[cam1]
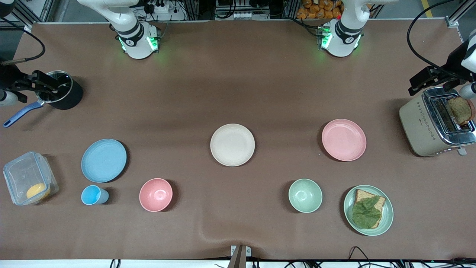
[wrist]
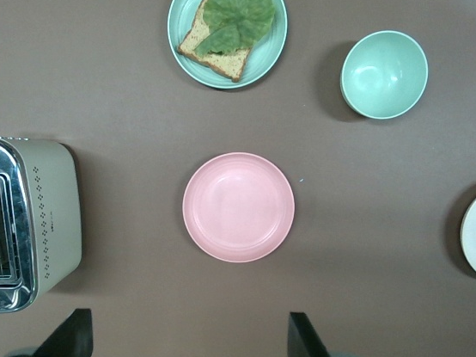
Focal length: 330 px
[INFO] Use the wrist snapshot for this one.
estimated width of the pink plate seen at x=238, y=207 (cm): 20
